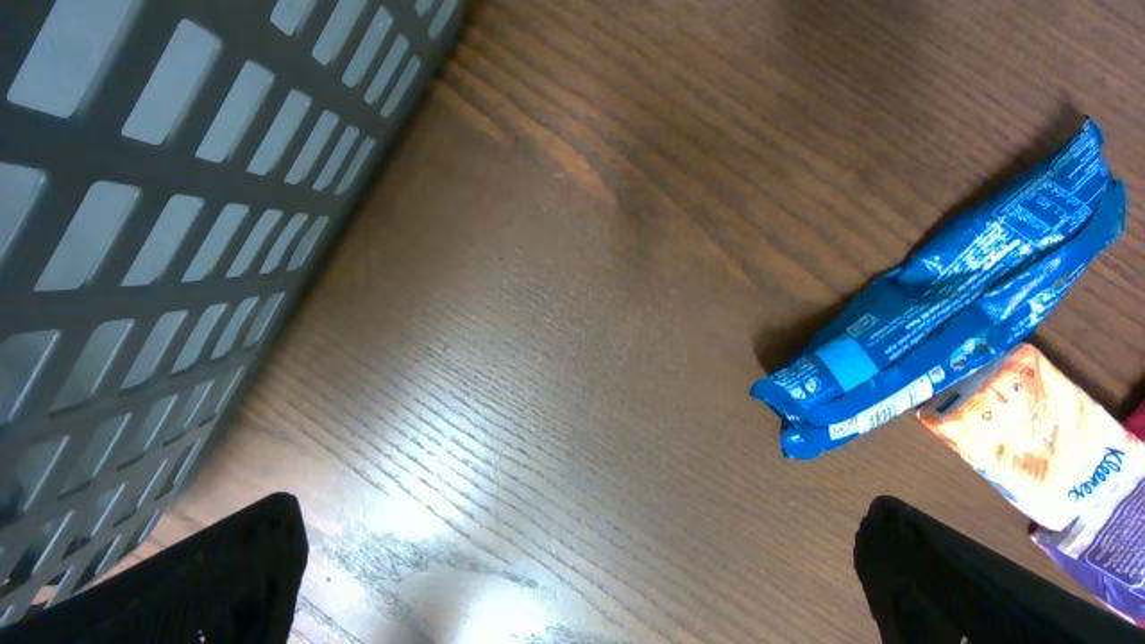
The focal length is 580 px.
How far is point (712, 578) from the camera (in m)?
0.29
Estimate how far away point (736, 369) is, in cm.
28.4
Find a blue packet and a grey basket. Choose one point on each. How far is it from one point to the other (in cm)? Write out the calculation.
Blue packet: at (956, 305), depth ≈ 25.6 cm
Grey basket: at (204, 115), depth ≈ 13.2 cm
Difference across the image ≈ 25.7 cm
Depth difference = 25.6 - 13.2 = 12.4 cm
Straight-line distance = sqrt(difference across the image^2 + depth difference^2) = sqrt(25.7^2 + 12.4^2) = 28.5 cm
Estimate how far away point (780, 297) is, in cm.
28.1
